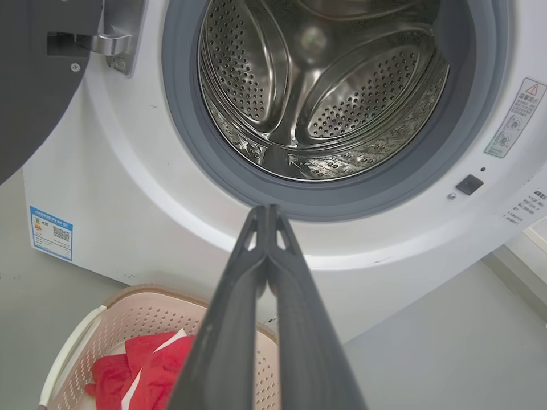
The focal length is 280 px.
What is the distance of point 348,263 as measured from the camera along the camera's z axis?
16.78 inches

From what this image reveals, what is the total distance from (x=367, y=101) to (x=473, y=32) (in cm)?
43.3

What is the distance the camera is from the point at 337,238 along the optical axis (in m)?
0.418

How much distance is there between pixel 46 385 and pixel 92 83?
31.6 centimetres

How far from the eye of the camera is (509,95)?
0.893 feet

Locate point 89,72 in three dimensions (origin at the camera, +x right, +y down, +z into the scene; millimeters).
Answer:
(-196, -141, 291)

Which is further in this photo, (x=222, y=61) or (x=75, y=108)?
(x=222, y=61)

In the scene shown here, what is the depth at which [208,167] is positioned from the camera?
36.3 cm

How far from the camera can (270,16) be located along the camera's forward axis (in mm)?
565

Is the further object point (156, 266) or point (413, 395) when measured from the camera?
point (413, 395)

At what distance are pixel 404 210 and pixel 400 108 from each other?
390 millimetres

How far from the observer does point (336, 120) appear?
0.700m

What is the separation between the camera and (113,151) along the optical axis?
342 millimetres

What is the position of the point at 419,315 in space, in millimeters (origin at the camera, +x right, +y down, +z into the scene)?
(462, 352, 898)

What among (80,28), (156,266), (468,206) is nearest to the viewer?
(80,28)

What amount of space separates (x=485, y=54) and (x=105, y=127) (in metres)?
0.403

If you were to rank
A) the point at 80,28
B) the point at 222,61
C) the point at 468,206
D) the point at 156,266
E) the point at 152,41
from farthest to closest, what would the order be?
the point at 222,61
the point at 156,266
the point at 468,206
the point at 152,41
the point at 80,28

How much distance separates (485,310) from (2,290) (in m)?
1.457

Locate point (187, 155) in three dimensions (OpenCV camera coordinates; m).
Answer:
(-0.110, -0.063, 0.359)

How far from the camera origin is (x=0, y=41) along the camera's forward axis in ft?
0.610

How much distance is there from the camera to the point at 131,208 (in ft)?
1.307

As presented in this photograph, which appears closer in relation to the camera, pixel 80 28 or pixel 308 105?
pixel 80 28
